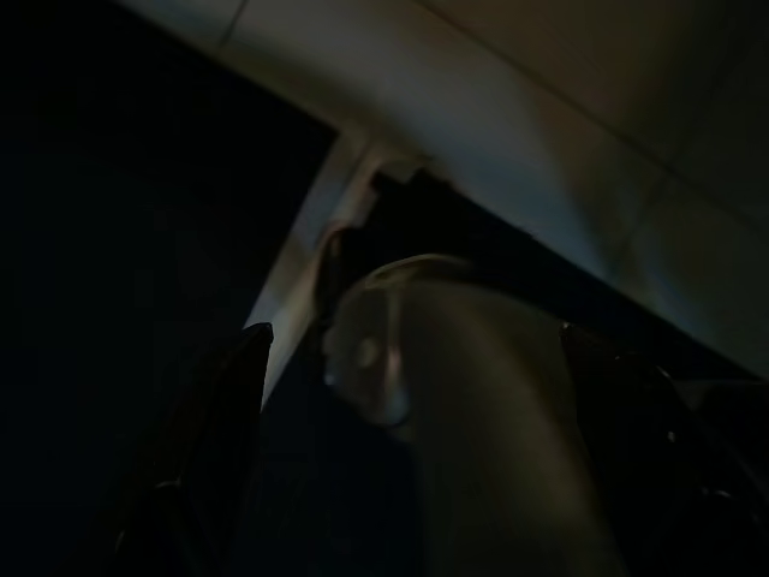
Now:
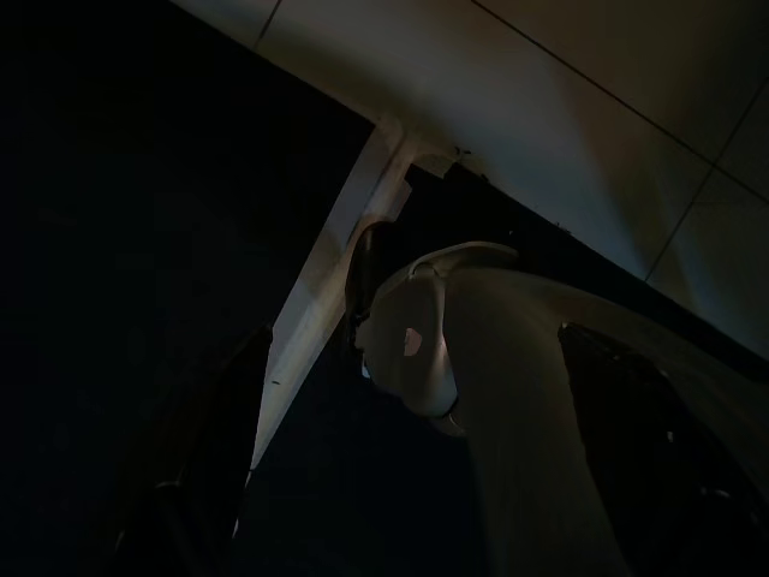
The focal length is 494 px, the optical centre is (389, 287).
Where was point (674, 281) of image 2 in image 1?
[634, 282]
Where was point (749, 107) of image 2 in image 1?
[701, 114]
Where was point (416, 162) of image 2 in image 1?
[381, 169]
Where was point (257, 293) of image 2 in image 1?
[223, 301]
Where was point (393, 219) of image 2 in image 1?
[360, 225]
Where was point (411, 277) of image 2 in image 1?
[368, 288]
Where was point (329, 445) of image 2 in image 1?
[299, 451]
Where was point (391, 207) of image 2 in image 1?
[357, 213]
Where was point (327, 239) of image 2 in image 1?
[293, 246]
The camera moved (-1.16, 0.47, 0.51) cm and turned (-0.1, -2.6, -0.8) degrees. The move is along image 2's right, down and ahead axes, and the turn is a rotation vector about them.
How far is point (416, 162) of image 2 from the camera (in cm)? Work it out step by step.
In image 1: (381, 169)
Lens distortion: small
With the camera's turn undone = (381, 169) rotated by (0.1, 2.6, 0.8) degrees = (405, 168)
Parallax in x = 405 - 416 = -11 px
Pixels from centre = 405 - 389 = 16 px
Depth = (focal length × move right - pixels from centre × move ahead) / parallax = (494 × (-1.16) - 16 × 0.51) / (-11) = (-573.04 - 8.16) / (-11) = -581.2 / (-11) = 52.8 cm
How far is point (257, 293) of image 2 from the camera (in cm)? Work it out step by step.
In image 1: (223, 301)
Lens distortion: small
With the camera's turn undone = (223, 301) rotated by (0.1, 2.6, 0.8) degrees = (247, 298)
Parallax in x = 247 - 257 = -10 px
Pixels from centre = 247 - 389 = -142 px
Depth = (focal length × move right - pixels from centre × move ahead) / parallax = (494 × (-1.16) - (-142) × 0.51) / (-10) = (-573.04 - (-72.42)) / (-10) = -500.62 / (-10) = 50.1 cm
